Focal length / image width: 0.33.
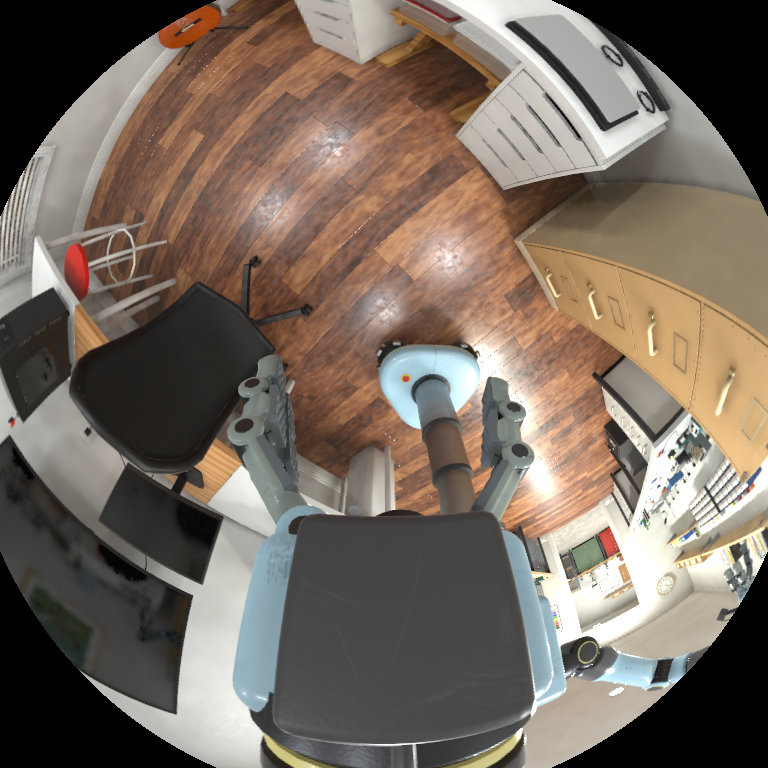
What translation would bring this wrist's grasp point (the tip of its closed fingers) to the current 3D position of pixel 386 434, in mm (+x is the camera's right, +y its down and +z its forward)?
(16, 350, 1591)

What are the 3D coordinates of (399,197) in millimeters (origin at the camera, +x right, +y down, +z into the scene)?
(71, -860, 943)

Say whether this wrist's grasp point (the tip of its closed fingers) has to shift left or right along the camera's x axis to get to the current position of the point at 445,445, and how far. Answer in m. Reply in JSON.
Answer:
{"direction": "right", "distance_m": 0.209}

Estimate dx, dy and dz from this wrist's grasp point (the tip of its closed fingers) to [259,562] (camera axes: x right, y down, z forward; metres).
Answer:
(-0.030, 0.038, -0.104)

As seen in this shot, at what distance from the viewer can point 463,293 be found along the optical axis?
3.943 feet

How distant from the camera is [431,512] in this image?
7.852 ft

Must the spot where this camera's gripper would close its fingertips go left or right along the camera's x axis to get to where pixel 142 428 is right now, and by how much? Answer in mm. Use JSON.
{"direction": "left", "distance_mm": 521}

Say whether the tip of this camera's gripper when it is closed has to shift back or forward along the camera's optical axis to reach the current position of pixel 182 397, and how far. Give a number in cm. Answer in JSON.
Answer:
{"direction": "forward", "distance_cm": 38.7}

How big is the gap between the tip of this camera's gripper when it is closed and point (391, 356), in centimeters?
100.3

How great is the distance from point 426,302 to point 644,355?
1.03 metres

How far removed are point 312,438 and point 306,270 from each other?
1.16 meters

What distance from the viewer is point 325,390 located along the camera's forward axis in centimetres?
153.0

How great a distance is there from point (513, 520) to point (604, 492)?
1.78 meters

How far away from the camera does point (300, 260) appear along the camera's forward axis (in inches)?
43.40

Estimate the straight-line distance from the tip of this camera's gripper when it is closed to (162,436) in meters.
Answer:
0.57

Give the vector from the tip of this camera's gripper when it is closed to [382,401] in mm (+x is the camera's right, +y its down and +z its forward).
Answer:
(-11, 107, 1431)

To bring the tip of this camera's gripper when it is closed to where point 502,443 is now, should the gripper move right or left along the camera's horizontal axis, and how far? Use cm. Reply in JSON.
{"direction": "right", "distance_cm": 4.9}

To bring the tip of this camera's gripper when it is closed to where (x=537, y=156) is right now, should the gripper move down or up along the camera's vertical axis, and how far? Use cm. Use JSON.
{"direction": "up", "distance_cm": 77.3}

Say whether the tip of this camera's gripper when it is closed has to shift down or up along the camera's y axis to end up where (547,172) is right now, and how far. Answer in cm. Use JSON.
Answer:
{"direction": "up", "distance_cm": 73.6}

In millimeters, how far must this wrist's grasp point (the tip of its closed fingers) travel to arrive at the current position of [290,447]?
64
